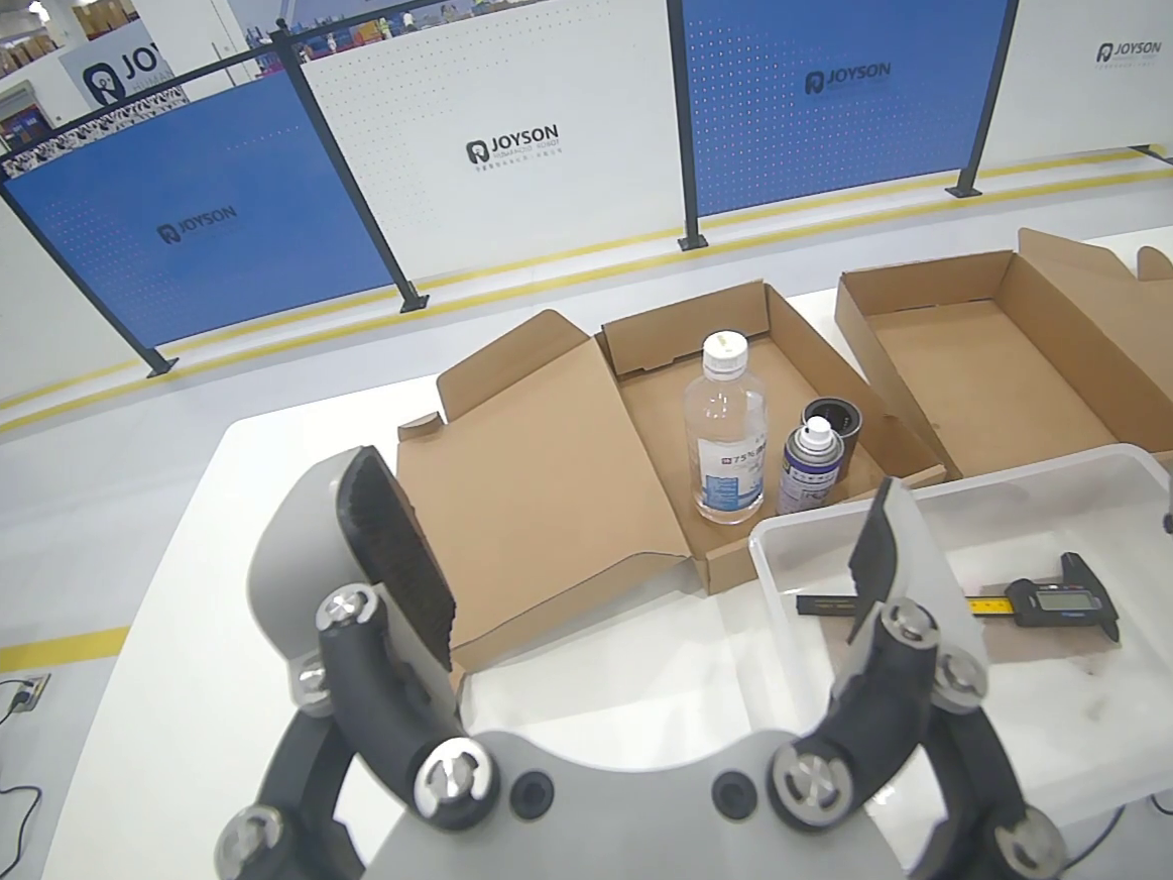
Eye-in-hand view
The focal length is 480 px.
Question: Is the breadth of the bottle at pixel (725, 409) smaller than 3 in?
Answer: Yes.

